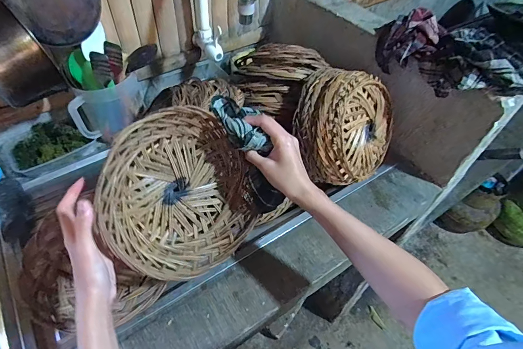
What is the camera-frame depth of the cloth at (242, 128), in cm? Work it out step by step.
Edge pixels: (221, 95), (264, 156)
Real size across the view ≈ 9.9 cm
Size in pixels = √((264 - 221)² + (156 - 95)²) = 75 px
Focal length ≈ 310 px
Depth = focal length · real size / size in pixels = 310 · 9.9 / 75 = 40.9 cm
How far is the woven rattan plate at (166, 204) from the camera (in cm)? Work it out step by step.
Edge pixels: (176, 106), (176, 281)
Real size across the view ≈ 23.9 cm
Size in pixels = 281 - 106 = 175 px
Depth = focal length · real size / size in pixels = 310 · 23.9 / 175 = 42.3 cm
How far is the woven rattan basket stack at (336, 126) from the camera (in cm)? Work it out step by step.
Edge pixels: (339, 68), (339, 185)
Real size across the view ≈ 22.5 cm
Size in pixels = 185 - 68 = 117 px
Depth = focal length · real size / size in pixels = 310 · 22.5 / 117 = 59.6 cm
